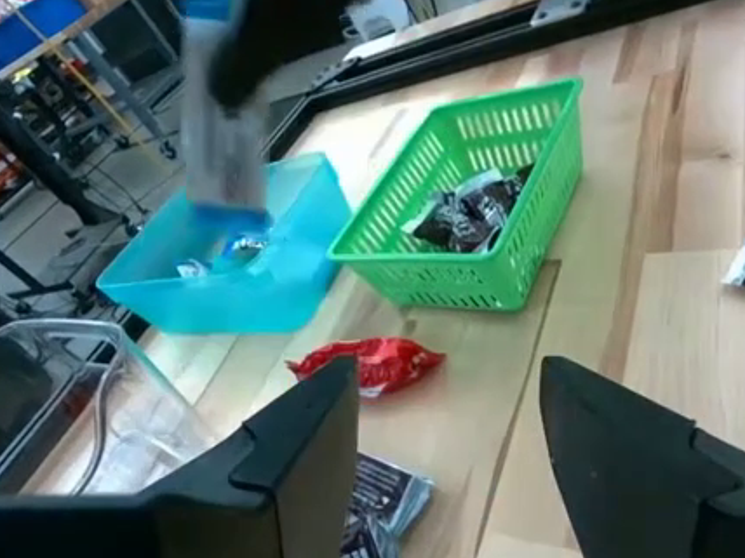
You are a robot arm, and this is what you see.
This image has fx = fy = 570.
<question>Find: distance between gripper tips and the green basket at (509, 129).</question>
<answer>11.8 in.</answer>
